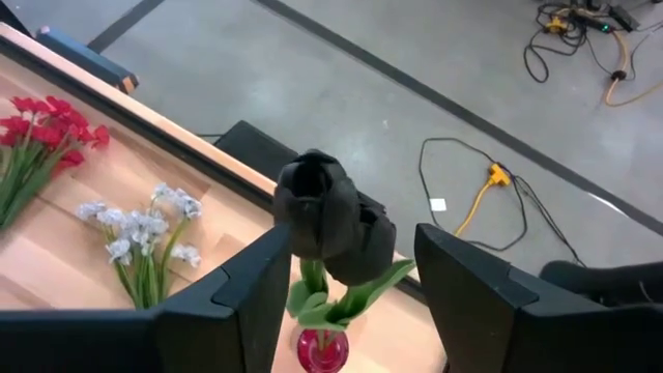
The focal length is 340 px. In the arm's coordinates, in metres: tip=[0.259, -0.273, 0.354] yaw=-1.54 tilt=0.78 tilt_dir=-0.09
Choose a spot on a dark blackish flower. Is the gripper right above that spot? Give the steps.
Dark blackish flower: at (332, 224)
Going straight down, the gripper lands at: (343, 263)
Offset right in the picture: about -0.009 m
Offset up in the picture: about 0.009 m
Picture right, in the arm's axes = (cos(yaw), sin(yaw)) = (cos(-1.54), sin(-1.54)) = (0.031, -1.000)
Picture up, in the arm's axes = (-sin(yaw), cos(yaw)) = (1.000, 0.031)
Move = offset right * picture right + offset up * picture up = -0.009 * (0.031, -1.000) + 0.009 * (1.000, 0.031) = (0.009, 0.009) m
Target = tip + move = (0.259, -0.273) + (0.009, 0.009) = (0.268, -0.264) m
Distance to move = sqrt(0.009^2 + 0.009^2) = 0.013 m
Lined up (within 0.02 m)? 0.013 < 0.02, so yes
